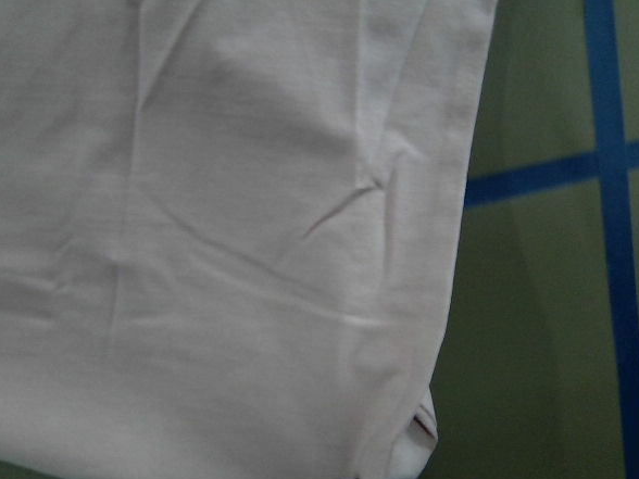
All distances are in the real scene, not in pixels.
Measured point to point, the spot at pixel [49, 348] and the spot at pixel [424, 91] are 0.162 meters apart.
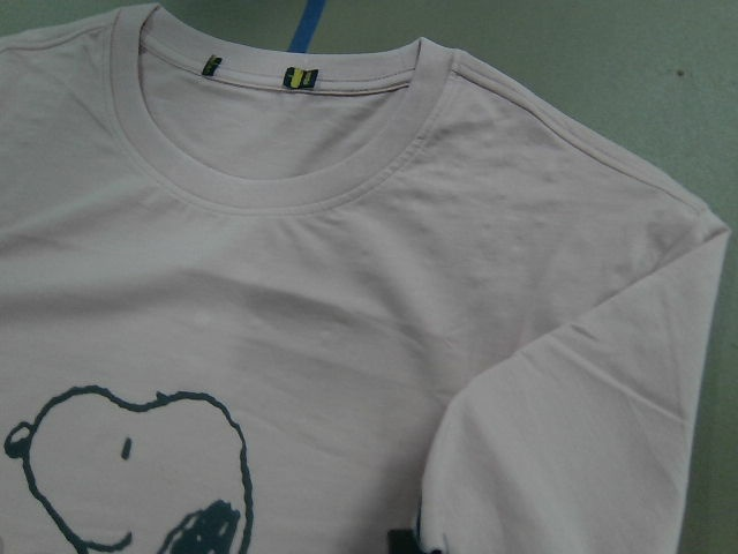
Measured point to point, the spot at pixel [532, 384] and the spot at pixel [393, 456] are 0.062 meters apart.
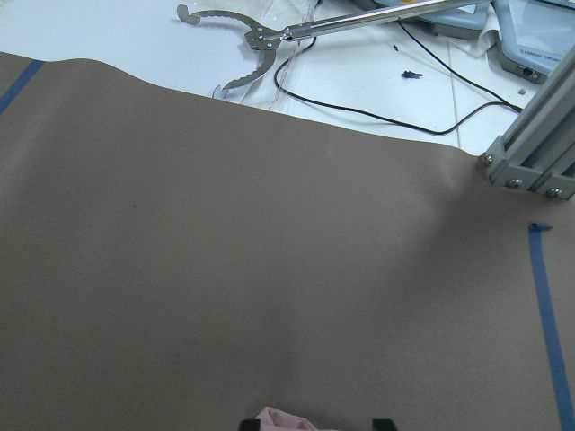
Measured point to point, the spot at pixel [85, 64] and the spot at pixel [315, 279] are 0.253 meters apart.
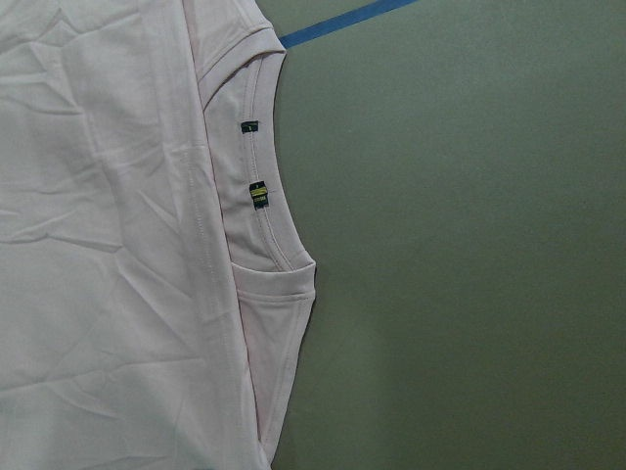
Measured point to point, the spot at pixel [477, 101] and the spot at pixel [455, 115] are 0.016 meters apart.
